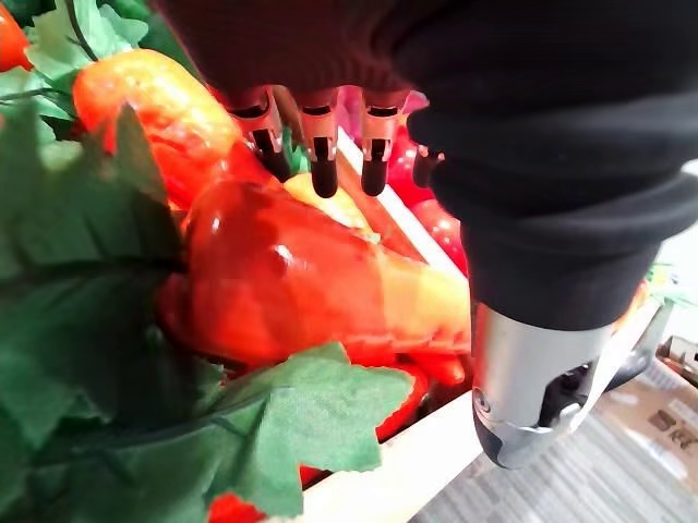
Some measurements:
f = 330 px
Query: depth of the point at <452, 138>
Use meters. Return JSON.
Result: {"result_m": 0.056}
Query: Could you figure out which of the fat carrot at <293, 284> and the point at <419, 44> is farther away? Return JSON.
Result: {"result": "fat carrot at <293, 284>"}
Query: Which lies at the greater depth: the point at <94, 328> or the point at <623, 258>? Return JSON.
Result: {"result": "point at <94, 328>"}
